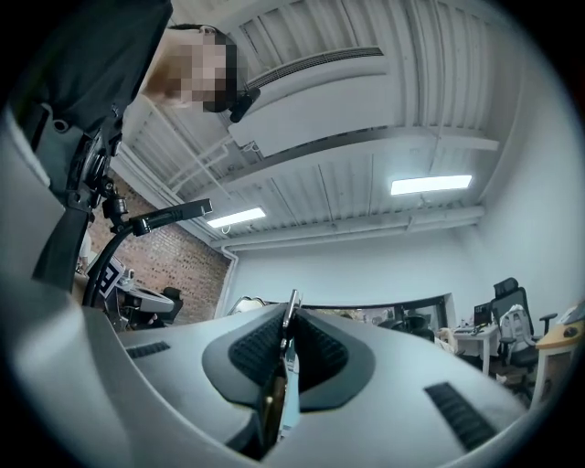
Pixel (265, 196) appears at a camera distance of 2.3 m.
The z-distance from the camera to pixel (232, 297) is 2.8 m.
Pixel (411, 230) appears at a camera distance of 1.8 m.
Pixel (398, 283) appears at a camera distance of 1.9 m.
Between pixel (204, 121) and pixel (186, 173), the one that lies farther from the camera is pixel (186, 173).
